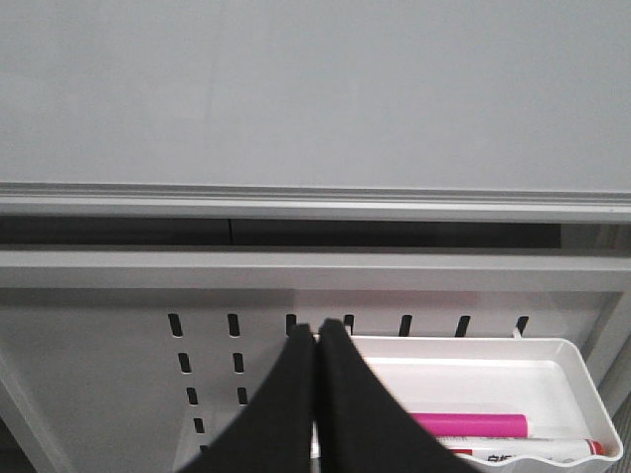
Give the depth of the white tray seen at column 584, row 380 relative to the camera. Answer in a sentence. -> That's 32.6 centimeters.
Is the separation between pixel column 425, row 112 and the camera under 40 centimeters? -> yes
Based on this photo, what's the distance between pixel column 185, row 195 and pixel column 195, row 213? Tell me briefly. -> 1.1 centimeters or so.
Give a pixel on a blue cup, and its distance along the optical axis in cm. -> I don't see a blue cup.
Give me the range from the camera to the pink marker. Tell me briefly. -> Roughly 30.6 centimeters.
